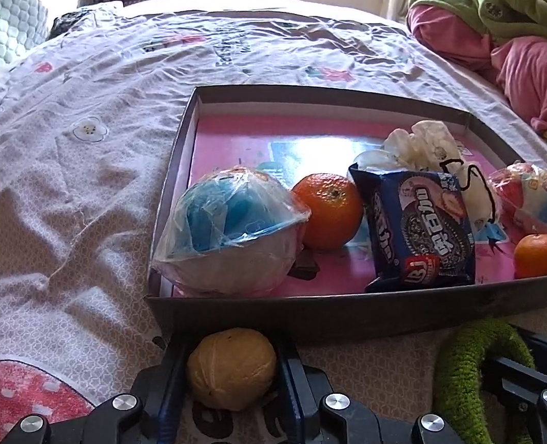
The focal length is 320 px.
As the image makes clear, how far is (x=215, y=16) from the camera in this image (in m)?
0.681

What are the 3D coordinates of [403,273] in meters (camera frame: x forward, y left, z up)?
(0.127, -0.056, -0.021)

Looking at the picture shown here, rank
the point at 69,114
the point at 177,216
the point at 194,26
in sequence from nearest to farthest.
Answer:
the point at 177,216 → the point at 69,114 → the point at 194,26

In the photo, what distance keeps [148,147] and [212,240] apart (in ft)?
0.553

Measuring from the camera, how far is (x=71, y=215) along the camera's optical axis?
0.169 metres

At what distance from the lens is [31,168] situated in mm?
175

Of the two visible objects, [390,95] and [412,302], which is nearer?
[412,302]

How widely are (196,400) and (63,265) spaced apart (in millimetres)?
111

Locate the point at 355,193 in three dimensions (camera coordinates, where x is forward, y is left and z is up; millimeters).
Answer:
(153, -41, 15)

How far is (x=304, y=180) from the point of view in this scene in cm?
15.6

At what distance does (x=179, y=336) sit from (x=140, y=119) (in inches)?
8.80

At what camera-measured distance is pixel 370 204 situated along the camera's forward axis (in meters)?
0.151

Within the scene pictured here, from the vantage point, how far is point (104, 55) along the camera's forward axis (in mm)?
414

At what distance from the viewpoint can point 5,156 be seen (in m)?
0.196

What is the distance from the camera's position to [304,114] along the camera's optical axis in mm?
285

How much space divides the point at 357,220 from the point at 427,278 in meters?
0.044

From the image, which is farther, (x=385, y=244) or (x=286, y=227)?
(x=385, y=244)

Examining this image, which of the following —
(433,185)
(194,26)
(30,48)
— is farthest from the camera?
(30,48)

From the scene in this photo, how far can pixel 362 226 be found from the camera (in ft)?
0.582

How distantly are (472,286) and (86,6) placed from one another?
162.6 cm

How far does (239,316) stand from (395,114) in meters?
0.275

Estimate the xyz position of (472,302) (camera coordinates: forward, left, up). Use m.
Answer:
(0.121, -0.092, -0.033)

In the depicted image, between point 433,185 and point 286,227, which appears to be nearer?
point 286,227
